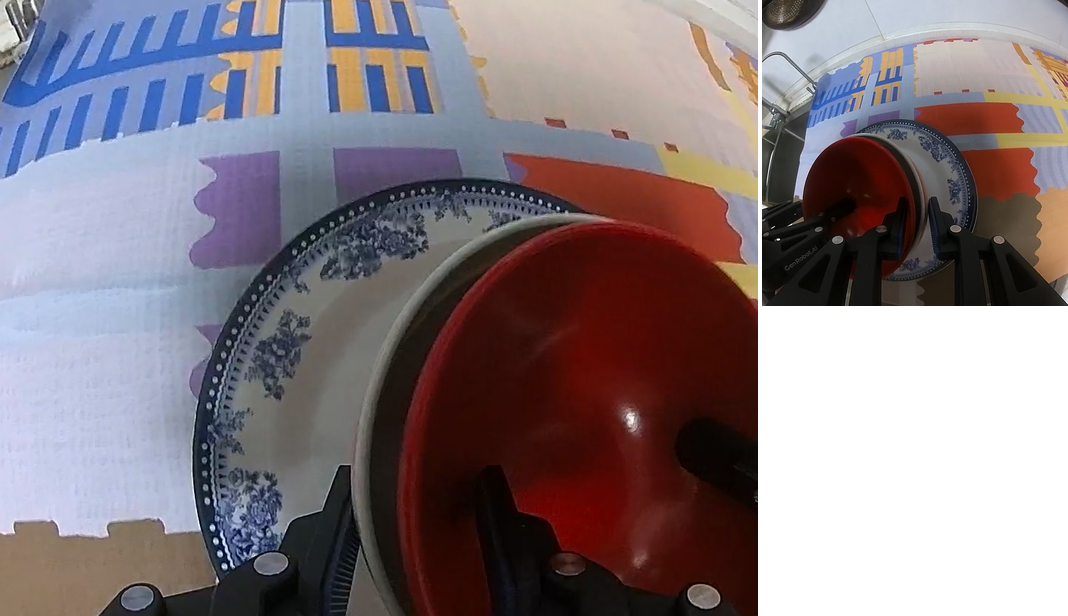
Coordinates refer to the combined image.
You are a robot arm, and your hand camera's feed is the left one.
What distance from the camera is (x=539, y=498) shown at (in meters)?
0.128

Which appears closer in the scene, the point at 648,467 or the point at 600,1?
the point at 648,467

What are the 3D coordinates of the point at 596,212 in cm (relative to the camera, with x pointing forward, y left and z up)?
(22.2, -11.5, 5.4)

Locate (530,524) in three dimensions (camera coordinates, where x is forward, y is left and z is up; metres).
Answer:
(0.085, -0.032, -0.046)

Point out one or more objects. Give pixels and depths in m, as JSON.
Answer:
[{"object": "blue-and-white plate", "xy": [295, 365], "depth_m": 0.149}, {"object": "red bowl", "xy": [597, 395], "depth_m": 0.134}, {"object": "patterned cloth", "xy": [79, 343], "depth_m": 0.162}]

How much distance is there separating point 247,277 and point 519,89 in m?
0.192

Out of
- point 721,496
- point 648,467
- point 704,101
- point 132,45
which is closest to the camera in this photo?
point 721,496

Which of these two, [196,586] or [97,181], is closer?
[196,586]

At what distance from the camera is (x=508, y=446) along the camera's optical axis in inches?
4.99

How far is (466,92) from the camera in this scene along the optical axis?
0.235 metres

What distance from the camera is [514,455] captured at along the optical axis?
0.128 m

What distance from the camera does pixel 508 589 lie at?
68mm

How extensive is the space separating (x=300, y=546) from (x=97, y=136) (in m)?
0.227

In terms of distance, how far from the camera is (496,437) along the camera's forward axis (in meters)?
0.124

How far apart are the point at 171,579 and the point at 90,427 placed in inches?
2.65

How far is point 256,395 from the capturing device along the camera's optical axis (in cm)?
14.2

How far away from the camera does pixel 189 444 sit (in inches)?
6.09

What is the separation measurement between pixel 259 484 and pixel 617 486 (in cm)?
11.9
